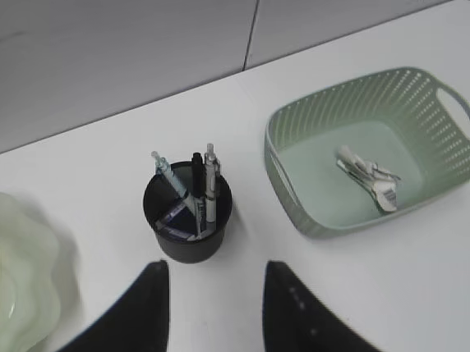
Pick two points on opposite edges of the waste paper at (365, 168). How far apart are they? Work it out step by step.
Actual size ≈ 8.9 cm
Endpoints: (345, 146), (397, 204)
Apparent size = √((397 - 345)² + (204 - 146)²) = 78 px
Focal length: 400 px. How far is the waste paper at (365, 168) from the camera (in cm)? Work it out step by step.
Depth = focal length × actual size / apparent size = 400 × 8.9 / 78 = 45.6 cm
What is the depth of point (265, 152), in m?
0.444
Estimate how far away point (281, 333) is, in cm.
9.5
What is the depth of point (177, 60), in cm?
48.1
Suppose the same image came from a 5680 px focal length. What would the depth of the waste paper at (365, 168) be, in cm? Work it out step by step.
Depth = focal length × actual size / apparent size = 5680 × 8.9 / 78 = 648.1 cm
